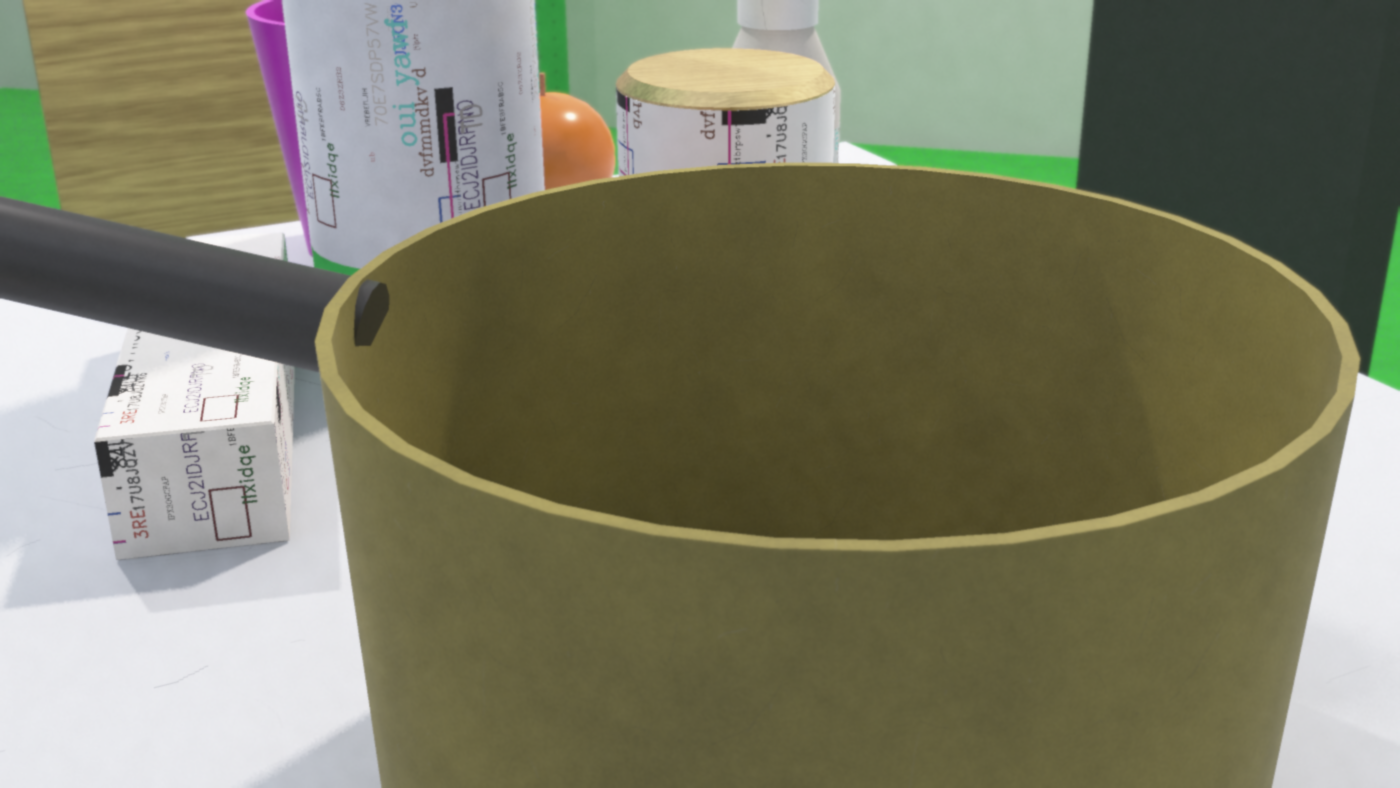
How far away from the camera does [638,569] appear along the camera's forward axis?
0.230m

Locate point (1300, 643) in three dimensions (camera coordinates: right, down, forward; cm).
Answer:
(11.1, 4.6, 28.8)

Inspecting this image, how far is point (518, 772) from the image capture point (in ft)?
0.857

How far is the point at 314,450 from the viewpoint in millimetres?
512

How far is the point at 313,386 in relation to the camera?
0.560 meters

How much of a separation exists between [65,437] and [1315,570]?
405 millimetres

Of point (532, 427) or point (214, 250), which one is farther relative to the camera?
point (532, 427)

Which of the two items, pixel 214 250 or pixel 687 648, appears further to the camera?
pixel 214 250

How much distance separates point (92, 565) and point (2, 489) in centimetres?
6.5

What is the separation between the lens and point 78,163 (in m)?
2.545

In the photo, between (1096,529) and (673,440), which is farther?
(673,440)

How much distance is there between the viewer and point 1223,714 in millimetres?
262

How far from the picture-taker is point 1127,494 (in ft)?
1.271

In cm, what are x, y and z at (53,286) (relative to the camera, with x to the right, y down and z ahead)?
(-13.5, -2.2, 32.5)

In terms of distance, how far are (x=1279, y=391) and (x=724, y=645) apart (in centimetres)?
15.6

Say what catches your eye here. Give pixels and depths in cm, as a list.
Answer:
- pot (794,424): 42.9 cm

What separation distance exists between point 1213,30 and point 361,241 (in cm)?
166.6

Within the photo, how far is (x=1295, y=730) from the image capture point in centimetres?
37.1
